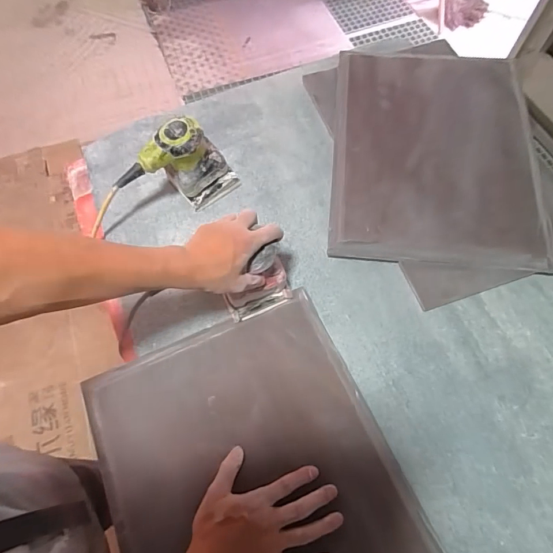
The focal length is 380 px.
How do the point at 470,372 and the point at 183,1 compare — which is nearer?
the point at 470,372

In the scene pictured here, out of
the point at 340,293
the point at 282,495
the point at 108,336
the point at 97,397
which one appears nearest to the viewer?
the point at 282,495

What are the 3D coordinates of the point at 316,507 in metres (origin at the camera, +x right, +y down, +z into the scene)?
(0.052, 0.297, 0.479)

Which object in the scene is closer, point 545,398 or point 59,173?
point 545,398

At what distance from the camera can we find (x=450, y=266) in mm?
626

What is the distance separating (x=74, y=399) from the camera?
130.0 cm

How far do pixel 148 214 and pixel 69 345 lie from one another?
0.966 meters

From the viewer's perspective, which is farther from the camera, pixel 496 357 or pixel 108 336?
pixel 108 336

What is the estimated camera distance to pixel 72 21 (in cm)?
215.8

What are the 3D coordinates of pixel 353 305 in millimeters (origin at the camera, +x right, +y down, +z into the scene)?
(126, 48, 619)

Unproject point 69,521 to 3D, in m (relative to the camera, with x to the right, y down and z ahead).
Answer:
(-0.266, 0.315, 0.478)

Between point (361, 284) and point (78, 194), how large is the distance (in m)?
0.573

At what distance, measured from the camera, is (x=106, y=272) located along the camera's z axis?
0.383 meters

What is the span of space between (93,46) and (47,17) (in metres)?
0.380

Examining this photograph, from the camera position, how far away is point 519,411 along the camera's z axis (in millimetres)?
547

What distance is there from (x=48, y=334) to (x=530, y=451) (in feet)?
4.986

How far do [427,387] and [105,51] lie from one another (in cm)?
241.2

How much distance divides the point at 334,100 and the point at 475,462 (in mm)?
697

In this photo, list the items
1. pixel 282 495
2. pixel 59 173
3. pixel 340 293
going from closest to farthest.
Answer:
pixel 282 495
pixel 340 293
pixel 59 173

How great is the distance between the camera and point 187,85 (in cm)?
196.0

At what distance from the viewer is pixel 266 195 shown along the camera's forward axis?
0.716m

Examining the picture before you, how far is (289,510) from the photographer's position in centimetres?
46.8

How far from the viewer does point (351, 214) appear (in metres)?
0.667
